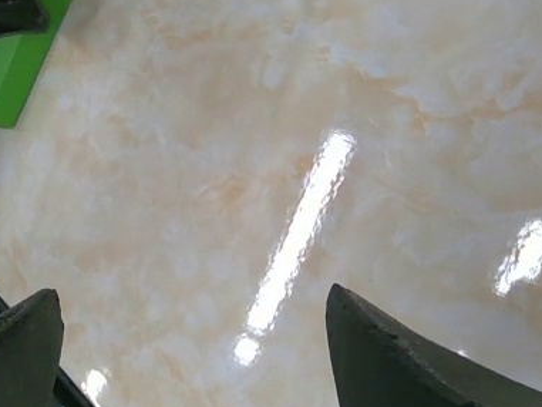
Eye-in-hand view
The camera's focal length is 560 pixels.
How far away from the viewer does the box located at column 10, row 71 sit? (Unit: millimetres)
424 mm from the camera.
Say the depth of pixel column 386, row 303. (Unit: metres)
About 0.262 m.
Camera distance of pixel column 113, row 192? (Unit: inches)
Pixel column 113, row 192 sits about 14.7 in away.
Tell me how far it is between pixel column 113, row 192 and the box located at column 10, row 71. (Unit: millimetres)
About 146 mm, straight-line.
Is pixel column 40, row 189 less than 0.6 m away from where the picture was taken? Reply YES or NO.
YES
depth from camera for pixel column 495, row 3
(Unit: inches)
Roughly 9.8 in from the viewpoint.
